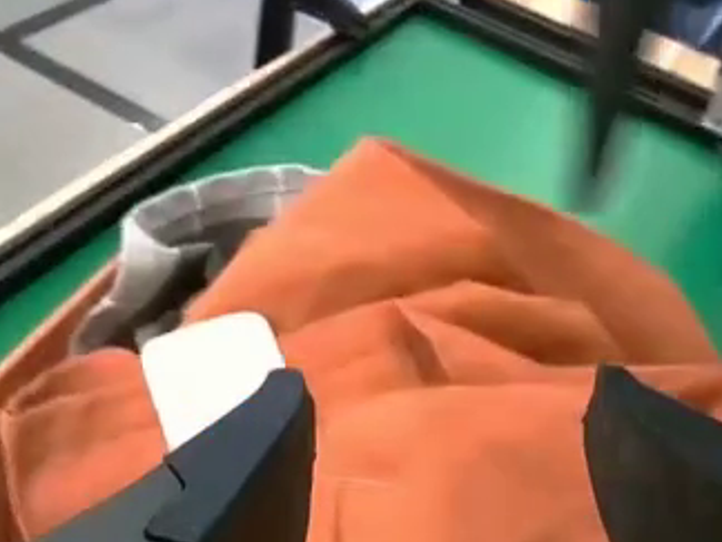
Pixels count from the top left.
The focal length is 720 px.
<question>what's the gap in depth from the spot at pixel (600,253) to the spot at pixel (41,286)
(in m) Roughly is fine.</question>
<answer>0.14</answer>
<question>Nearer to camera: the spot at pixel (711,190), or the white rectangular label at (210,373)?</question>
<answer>white rectangular label at (210,373)</answer>
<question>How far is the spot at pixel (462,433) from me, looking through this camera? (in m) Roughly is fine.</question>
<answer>0.19</answer>
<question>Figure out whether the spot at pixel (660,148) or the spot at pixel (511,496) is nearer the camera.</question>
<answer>spot at pixel (511,496)</answer>
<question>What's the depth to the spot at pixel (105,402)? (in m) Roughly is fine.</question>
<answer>0.22</answer>
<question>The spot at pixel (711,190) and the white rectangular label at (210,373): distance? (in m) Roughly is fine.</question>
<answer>0.51</answer>
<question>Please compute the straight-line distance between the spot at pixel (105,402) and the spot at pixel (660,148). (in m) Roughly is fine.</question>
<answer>0.54</answer>
